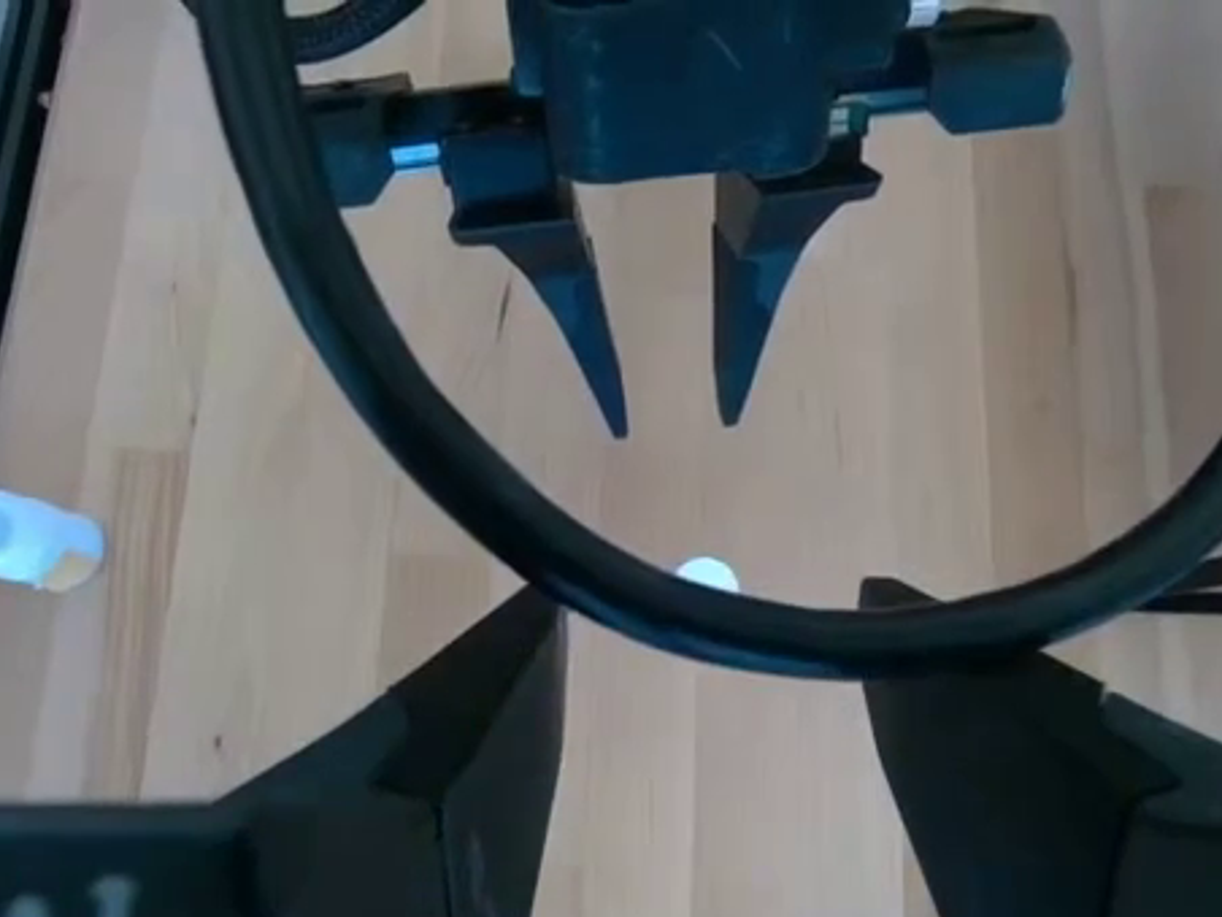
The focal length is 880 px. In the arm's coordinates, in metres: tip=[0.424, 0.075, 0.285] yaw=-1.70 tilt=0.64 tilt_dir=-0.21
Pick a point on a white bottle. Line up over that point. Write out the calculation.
White bottle: pixel (17, 539)
Where the gripper would land: (706, 626)
Offset right in the image ≈ -0.230 m
Offset up in the image ≈ 0.057 m
Image right, in the arm's axes = (cos(yaw), sin(yaw)) = (cos(-1.70), sin(-1.70)) = (-0.129, -0.992)
Image up, in the arm's axes = (-sin(yaw), cos(yaw)) = (0.992, -0.129)
Move = offset right × image right + offset up × image up = -0.230 × (-0.129, -0.992) + 0.057 × (0.992, -0.129) = (0.086, 0.221) m
Goal = tip + move = (0.424, 0.075) + (0.086, 0.221) = (0.510, 0.296) m
Length of the move = √(0.086² + 0.221²) = 0.237 m
Lined up before moving (within 0.02 m)? 0.237 ≥ 0.02, so no
